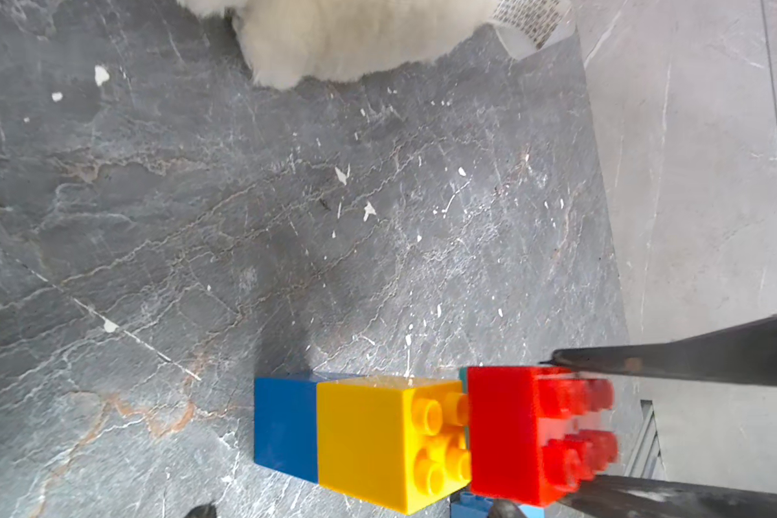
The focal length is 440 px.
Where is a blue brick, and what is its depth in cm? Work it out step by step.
Location: (285, 427)
Endpoints: (274, 469), (307, 373)
Span in the image = sqrt((307 - 274)^2 + (469 - 373)^2) = 102 px
Actual span ≈ 3.8 cm
Depth = focal length * actual span / span in the image = 440 * 3.8 / 102 = 16.4 cm
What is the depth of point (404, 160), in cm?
26.5
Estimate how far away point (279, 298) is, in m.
0.189
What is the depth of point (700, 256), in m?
0.588
